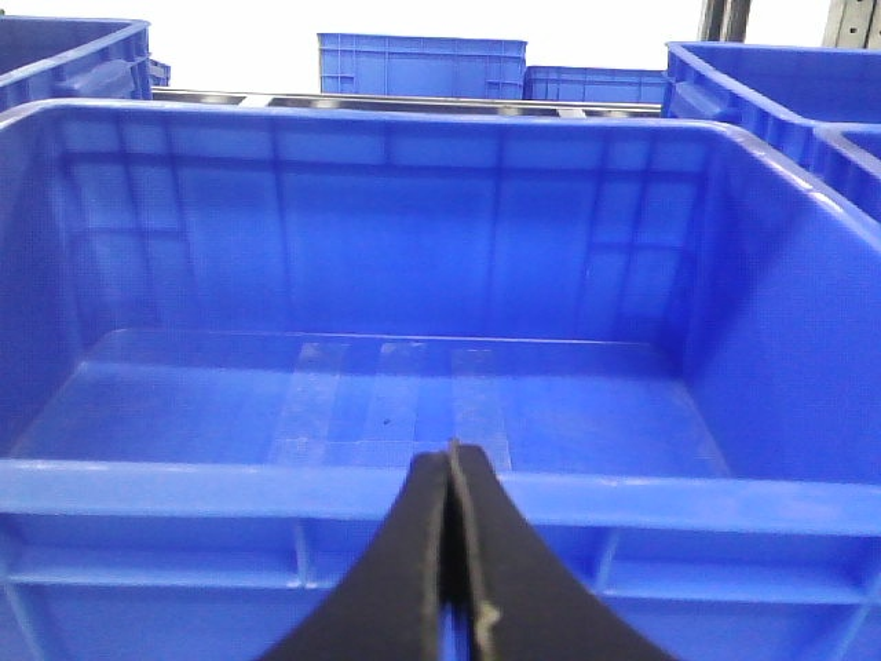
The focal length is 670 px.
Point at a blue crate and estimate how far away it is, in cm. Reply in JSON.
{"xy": [380, 65], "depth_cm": 113.1}
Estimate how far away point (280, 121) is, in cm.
38.9
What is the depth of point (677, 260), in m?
0.43
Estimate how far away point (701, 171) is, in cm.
40.3
